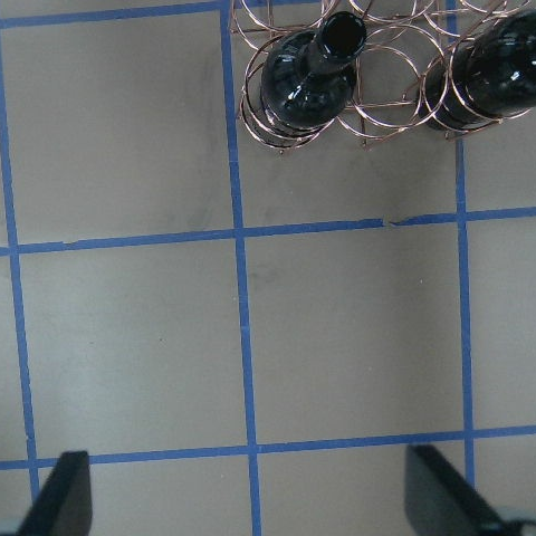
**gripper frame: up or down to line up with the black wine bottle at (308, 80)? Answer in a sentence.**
Move up.

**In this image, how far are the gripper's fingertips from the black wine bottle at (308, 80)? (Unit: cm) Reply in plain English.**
Distance from the fingertips to the black wine bottle at (308, 80): 28.1 centimeters.

